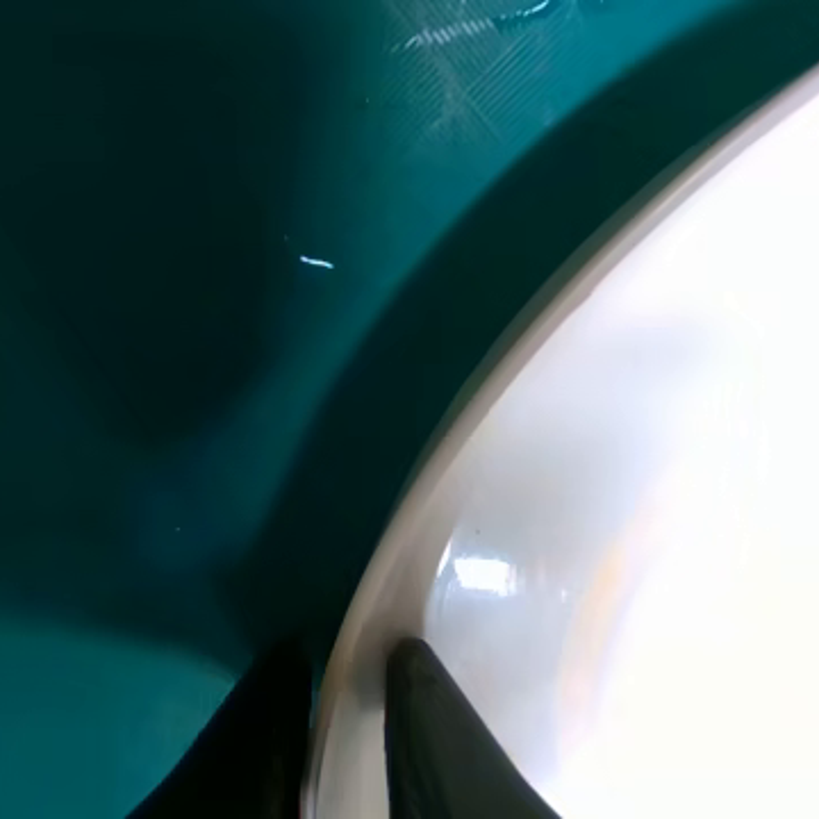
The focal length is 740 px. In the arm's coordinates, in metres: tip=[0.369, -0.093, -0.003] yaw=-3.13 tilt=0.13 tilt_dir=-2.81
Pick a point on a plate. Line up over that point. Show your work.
Plate: at (754, 456)
Going straight down, the gripper lands at: (340, 673)
Error right in the picture ≈ 0.048 m
Error up in the picture ≈ 0.029 m
Picture right, in the arm's axes = (cos(yaw), sin(yaw)) = (cos(-3.13), sin(-3.13)) = (-1.000, -0.012)
Picture up, in the arm's axes = (-sin(yaw), cos(yaw)) = (0.012, -1.000)
Move = error right * picture right + error up * picture up = 0.048 * (-1.000, -0.012) + 0.029 * (0.012, -1.000) = (-0.048, -0.030) m
New position = tip + move = (0.369, -0.093) + (-0.048, -0.030) = (0.321, -0.123) m
Distance to move = sqrt((-0.048)^2 + (-0.030)^2) = 0.057 m
Lined up before the move (within 0.02 m)? 0.057 >= 0.02, so no
